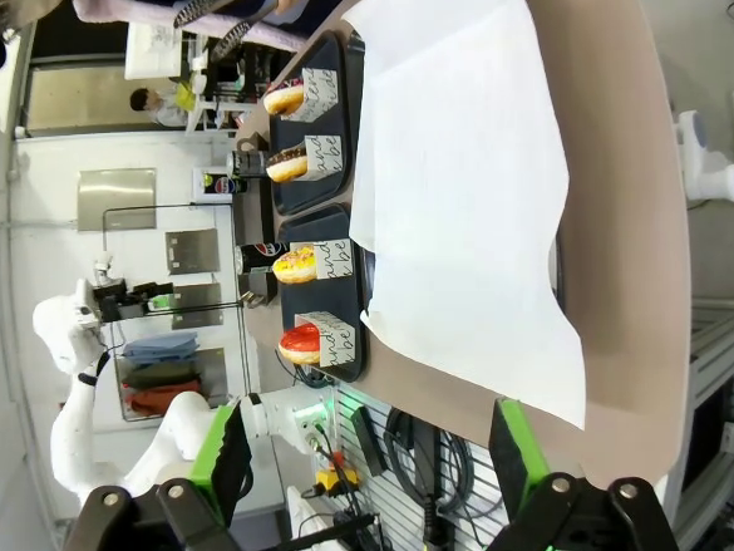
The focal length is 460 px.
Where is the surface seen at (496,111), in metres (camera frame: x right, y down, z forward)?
(0.106, -0.135, 0.347)

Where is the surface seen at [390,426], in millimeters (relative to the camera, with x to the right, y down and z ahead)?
(44, 277, 808)

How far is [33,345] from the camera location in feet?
10.262

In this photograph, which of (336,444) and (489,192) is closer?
(489,192)

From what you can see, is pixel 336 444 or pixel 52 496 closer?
pixel 336 444

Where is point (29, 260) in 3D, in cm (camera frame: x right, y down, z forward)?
(-288.4, -13.7, 314.9)

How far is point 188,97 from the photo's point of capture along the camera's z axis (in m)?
3.081

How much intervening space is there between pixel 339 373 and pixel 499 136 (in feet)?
1.466

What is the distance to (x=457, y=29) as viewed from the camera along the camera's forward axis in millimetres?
381

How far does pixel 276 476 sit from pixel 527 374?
433.8cm

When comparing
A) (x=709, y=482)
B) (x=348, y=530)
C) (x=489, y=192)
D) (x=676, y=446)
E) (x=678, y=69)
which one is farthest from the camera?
(x=678, y=69)

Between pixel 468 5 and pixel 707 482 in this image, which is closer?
pixel 468 5

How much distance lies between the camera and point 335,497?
3.493 feet

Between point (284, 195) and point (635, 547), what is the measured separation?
817 mm

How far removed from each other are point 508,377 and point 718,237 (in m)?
0.921

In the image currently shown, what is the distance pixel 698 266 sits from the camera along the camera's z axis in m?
0.921

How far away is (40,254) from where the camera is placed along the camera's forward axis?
10.496 feet

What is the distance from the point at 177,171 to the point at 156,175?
0.199 metres

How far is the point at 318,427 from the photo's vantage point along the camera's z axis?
1083 mm

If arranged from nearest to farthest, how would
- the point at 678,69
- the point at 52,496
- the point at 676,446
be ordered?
1. the point at 676,446
2. the point at 678,69
3. the point at 52,496

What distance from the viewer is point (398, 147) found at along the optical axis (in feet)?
1.525

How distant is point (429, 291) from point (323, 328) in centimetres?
23.1

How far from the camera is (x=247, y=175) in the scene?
3.408 feet
